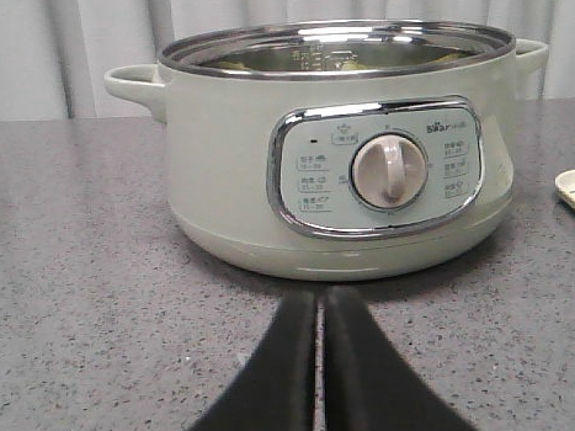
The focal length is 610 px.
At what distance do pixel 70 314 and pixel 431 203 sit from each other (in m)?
0.216

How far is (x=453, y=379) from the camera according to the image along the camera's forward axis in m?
0.291

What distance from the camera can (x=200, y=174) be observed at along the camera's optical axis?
1.170 feet

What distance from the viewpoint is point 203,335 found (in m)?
0.337

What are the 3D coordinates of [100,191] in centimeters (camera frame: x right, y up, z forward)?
(-16.7, 2.2, 55.3)

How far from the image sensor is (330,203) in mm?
318

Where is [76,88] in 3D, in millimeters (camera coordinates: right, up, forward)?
(-275, 167, 804)

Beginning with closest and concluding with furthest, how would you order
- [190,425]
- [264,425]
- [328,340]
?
[264,425]
[328,340]
[190,425]

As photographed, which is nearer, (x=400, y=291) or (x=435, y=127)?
(x=435, y=127)

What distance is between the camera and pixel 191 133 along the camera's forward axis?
1.155ft

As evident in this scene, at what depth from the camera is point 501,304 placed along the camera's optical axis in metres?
0.346

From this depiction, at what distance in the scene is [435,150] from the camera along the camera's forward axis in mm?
318

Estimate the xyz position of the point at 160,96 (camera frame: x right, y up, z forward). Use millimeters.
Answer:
(-77, 72, 372)

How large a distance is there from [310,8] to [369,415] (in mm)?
719

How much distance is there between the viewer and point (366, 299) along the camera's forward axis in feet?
1.178

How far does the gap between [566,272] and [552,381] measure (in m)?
0.107

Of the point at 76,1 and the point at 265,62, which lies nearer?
the point at 265,62

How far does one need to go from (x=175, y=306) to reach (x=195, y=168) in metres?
0.082

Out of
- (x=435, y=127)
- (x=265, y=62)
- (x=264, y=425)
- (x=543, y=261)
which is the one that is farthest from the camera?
(x=265, y=62)

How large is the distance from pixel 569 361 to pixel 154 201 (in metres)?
0.345

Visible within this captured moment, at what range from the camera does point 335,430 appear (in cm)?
9.6

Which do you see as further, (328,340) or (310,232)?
(310,232)

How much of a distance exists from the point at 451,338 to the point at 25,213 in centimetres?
36.2
